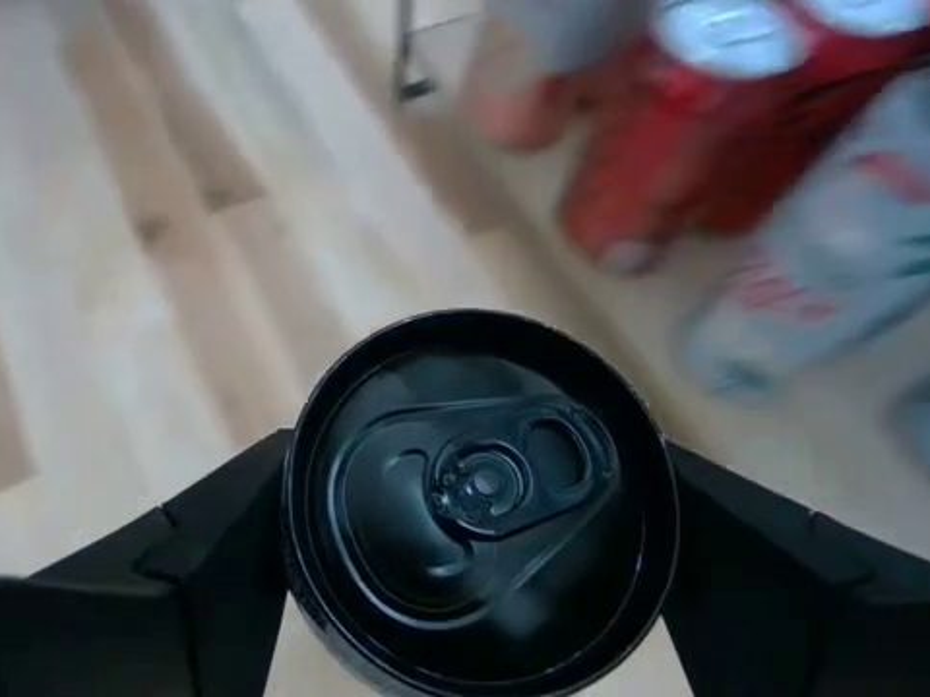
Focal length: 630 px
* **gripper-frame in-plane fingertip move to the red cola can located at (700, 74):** 0.10 meters to the right and 0.07 meters up.
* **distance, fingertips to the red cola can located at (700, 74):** 0.20 meters.
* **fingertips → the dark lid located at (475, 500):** 0.02 meters.
